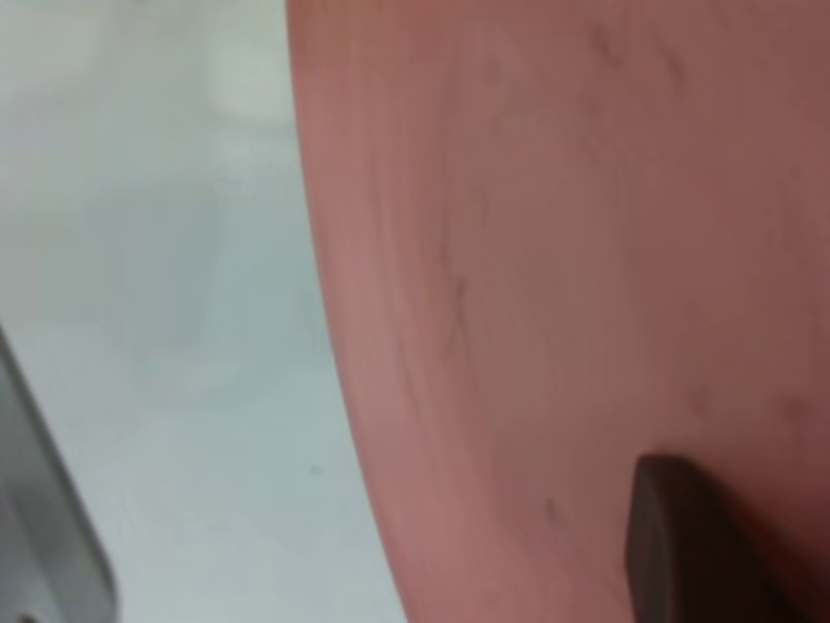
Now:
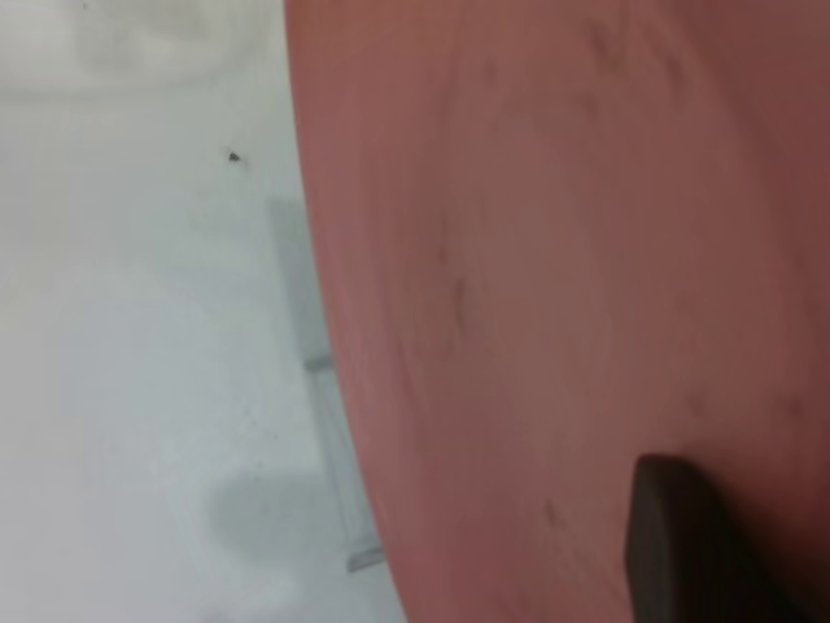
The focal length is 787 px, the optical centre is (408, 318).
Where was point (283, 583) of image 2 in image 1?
hidden
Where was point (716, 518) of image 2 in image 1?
on the gripper
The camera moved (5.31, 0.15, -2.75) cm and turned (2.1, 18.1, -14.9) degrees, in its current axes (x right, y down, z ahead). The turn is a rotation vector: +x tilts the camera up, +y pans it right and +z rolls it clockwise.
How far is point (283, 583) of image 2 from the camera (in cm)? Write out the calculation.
Match in image 1: hidden, so can't triangulate
Estimated depth ≈ 33.0 cm
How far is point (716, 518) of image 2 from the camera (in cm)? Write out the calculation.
Match in image 1: it moves with the camera, so can't triangulate
Estimated depth ≈ 10.3 cm
